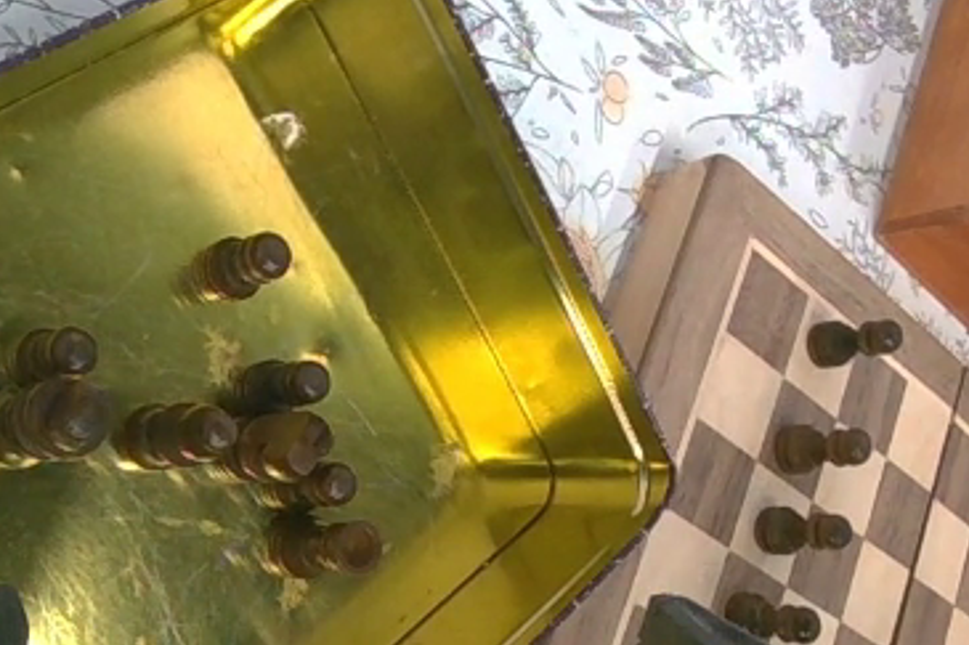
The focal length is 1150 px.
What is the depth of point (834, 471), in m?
0.38
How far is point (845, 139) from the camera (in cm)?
42.8
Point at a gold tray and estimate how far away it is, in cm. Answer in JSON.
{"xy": [274, 102], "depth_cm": 29.6}
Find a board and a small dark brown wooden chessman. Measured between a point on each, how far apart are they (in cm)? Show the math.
Board: at (734, 274), depth ~ 35.8 cm
Small dark brown wooden chessman: at (842, 341), depth ~ 36.7 cm
Difference in the image plane ~ 4.3 cm
Depth difference = 36.7 - 35.8 = 0.9 cm
Total distance = sqrt(difference in the image plane**2 + depth difference**2) = sqrt(4.3**2 + 0.9**2) = 4.4 cm
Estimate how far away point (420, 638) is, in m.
0.31
